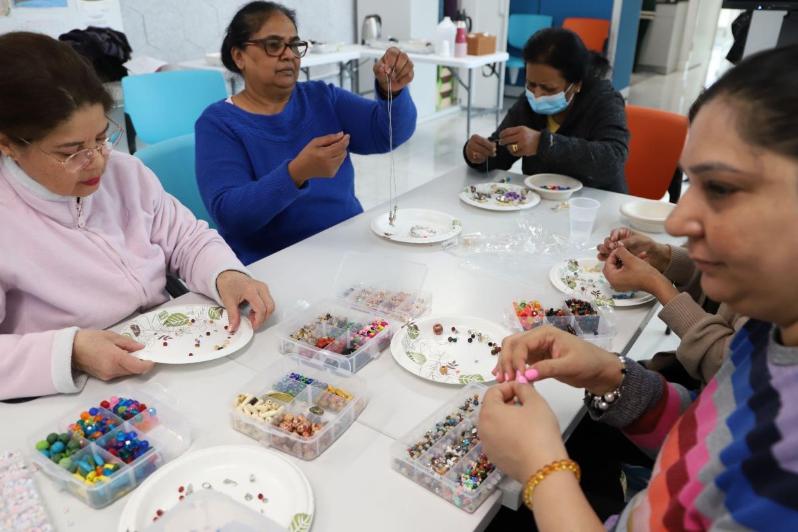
A ruler laid along the bead storage container at [109, 445] would read about 17.3 cm.
Physically, the white paper plate at [187, 333] is about 18.3 cm in length.
Relative to the camera, the white paper plate at [187, 333] sits at a depth of 109.1 cm.
Taking depth into account, the white paper plate at [187, 333] and the bead storage container at [109, 445] are 24.0 cm apart.
